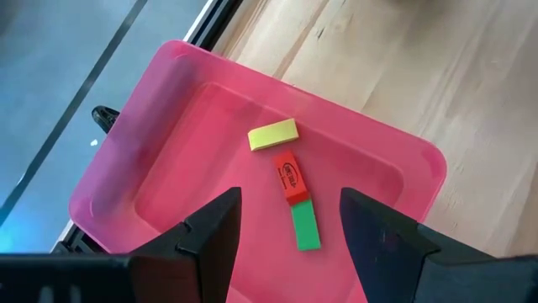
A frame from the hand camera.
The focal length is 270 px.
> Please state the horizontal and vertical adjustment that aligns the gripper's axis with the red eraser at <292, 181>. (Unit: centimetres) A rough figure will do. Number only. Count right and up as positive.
(1, -5)
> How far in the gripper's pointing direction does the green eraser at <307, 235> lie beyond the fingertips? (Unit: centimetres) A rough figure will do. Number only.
10
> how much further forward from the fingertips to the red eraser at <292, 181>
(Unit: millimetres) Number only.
127
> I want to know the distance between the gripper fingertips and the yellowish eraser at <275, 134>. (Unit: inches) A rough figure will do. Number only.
6
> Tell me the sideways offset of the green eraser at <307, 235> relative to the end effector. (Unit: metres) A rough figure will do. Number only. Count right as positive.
0.02
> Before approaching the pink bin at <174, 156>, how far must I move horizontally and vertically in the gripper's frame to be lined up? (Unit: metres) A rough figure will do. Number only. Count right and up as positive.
(-0.12, -0.05)
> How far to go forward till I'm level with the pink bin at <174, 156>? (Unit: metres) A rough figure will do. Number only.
0.18
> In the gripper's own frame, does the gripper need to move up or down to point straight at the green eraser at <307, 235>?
down
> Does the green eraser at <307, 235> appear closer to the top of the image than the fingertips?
no
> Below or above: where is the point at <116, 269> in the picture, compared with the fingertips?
below
